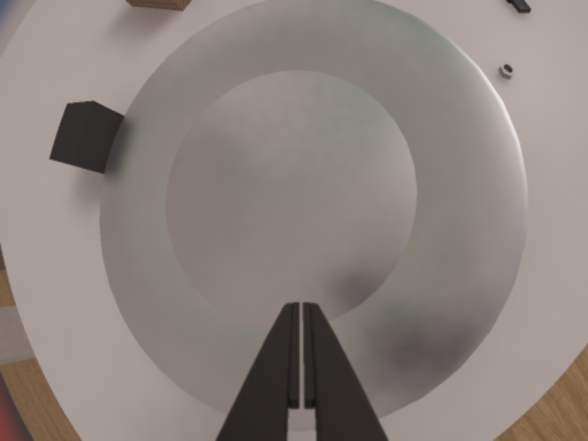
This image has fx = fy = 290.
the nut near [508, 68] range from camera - 127 mm.
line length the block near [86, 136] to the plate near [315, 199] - 165 mm.
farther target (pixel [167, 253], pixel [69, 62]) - Pixel [69, 62].
